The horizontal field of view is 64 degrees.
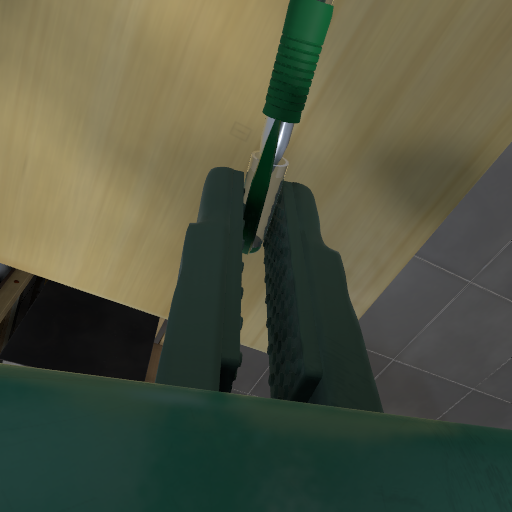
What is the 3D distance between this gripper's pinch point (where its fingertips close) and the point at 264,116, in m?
0.151

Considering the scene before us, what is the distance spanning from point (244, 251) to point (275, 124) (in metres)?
0.039

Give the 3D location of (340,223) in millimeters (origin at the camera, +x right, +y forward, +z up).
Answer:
(68, 327, 26)

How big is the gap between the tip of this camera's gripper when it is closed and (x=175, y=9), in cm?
16.1

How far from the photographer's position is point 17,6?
238mm

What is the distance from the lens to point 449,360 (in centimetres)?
153.4

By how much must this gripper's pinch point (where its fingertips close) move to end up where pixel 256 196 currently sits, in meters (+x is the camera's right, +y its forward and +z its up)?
(0.001, -0.030, -0.010)

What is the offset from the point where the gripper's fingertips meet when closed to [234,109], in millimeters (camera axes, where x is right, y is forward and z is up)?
(-14, 131, 72)

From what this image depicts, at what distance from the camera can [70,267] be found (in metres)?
0.341

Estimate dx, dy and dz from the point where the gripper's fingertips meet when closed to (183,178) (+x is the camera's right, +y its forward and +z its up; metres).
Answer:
(-0.053, 0.157, 0.030)

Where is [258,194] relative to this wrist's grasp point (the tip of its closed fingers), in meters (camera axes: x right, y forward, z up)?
(0.001, -0.030, -0.010)

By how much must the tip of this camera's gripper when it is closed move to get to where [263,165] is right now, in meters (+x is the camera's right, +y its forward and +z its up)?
(0.003, -0.034, -0.003)

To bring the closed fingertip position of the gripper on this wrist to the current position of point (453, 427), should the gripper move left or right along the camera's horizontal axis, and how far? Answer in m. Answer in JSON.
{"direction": "right", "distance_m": 0.027}

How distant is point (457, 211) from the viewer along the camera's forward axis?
1181 millimetres

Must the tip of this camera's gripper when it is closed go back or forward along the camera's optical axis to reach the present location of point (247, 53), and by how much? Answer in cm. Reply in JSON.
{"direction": "forward", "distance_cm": 11.3}

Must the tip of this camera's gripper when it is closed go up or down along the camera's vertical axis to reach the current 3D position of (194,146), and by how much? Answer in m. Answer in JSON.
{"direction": "up", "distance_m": 0.050}

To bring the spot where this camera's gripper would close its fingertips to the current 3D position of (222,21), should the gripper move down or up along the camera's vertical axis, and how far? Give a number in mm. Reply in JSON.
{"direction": "up", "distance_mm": 115}

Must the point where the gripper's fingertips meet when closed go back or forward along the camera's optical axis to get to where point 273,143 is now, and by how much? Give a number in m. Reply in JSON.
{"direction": "back", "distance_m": 0.038}
